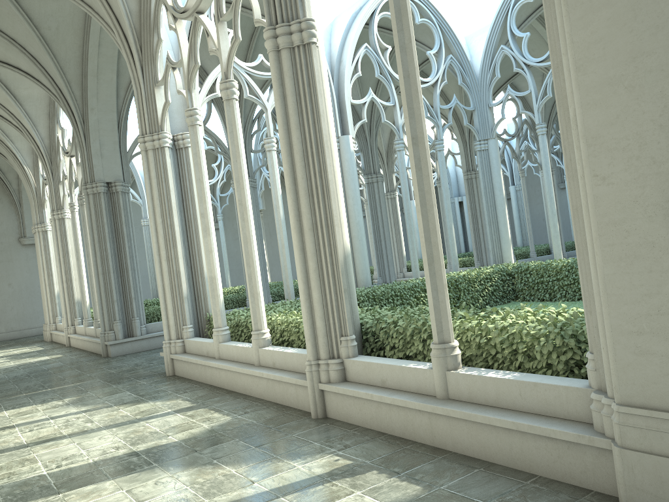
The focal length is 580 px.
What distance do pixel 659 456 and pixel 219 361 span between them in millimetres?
6244

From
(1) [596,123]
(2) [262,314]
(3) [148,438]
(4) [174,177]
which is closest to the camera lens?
(1) [596,123]

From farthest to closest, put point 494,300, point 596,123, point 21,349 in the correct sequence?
point 21,349 > point 494,300 > point 596,123

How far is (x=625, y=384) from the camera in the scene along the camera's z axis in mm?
3230

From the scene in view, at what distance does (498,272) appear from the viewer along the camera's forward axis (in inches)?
513

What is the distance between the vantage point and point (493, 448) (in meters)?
4.16

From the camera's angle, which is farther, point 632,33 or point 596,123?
point 596,123

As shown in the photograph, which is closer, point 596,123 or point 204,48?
point 596,123

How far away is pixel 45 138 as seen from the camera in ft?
55.9

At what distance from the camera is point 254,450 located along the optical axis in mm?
5177

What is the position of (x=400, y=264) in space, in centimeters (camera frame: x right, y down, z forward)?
(283, 57, 2475)

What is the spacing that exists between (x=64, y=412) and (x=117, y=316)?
228 inches

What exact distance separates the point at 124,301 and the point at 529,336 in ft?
37.1

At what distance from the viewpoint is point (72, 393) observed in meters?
9.27

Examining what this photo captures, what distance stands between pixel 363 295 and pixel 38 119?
463 inches

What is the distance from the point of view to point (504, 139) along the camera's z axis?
22.4 meters

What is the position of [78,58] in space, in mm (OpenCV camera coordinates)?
(-5724, -4306, 12965)

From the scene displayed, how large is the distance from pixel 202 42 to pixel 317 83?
32.5ft

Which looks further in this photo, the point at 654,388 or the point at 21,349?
the point at 21,349

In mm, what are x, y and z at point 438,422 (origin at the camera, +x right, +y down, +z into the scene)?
(823, 1364, 4607)

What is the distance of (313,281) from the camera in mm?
5957

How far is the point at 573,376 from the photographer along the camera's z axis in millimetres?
4241

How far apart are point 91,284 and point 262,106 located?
7291 millimetres
